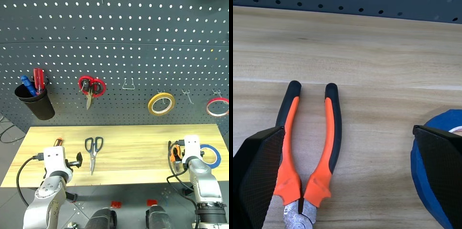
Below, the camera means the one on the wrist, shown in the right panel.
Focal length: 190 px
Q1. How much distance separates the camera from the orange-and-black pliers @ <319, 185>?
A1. 141 millimeters.

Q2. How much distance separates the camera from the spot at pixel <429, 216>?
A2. 164 millimeters.

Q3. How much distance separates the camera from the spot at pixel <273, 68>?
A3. 193 millimeters.

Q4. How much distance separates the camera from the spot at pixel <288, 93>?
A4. 171 millimeters.

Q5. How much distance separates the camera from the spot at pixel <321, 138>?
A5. 170 millimeters.

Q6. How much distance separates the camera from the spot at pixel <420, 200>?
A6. 168 millimeters.

